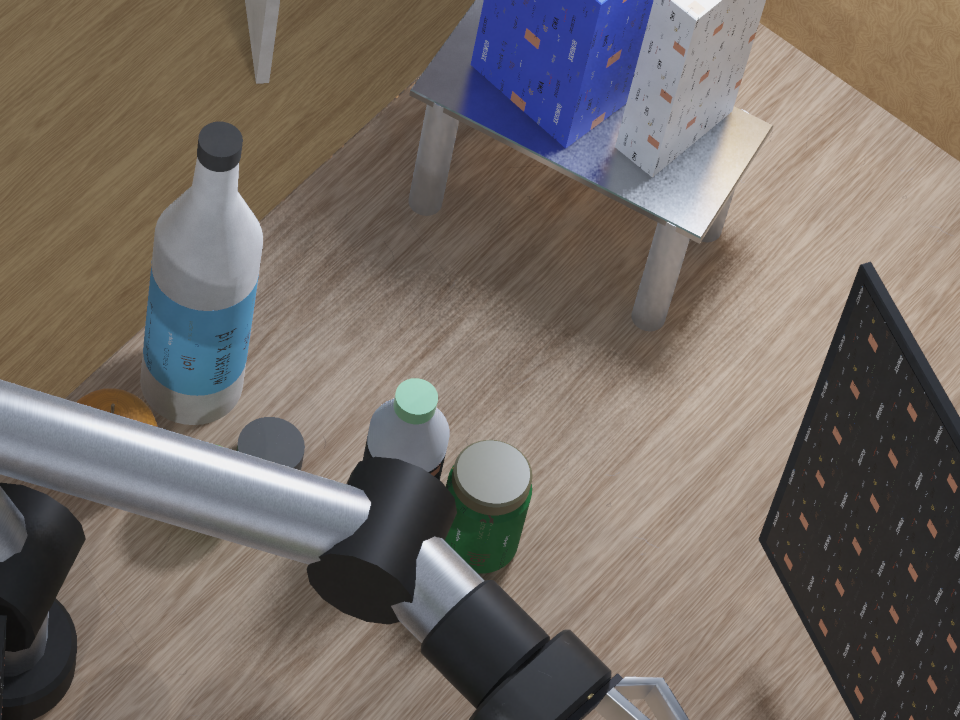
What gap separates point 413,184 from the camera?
2.911 m

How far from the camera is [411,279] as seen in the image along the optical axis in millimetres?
2896

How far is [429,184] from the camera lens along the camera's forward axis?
2896 mm

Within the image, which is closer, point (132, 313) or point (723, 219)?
point (723, 219)

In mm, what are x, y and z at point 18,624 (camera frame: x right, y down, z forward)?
(-306, 175, 2527)

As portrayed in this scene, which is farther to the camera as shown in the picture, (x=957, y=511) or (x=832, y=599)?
(x=832, y=599)

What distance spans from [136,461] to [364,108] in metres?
1.614

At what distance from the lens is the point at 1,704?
2.575 meters

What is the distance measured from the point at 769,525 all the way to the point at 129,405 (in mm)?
464

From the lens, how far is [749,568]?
2.793 m

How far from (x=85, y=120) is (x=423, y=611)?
5.118ft

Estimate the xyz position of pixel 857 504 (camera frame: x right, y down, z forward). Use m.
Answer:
(0.251, 0.096, 2.532)

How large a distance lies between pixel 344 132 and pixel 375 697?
1428mm

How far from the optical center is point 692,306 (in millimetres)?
2916

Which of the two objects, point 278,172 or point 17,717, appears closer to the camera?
point 17,717

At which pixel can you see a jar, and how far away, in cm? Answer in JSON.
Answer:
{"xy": [489, 503], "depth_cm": 268.1}

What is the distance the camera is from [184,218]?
2627 millimetres

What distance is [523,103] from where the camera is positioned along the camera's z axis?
281.5 cm
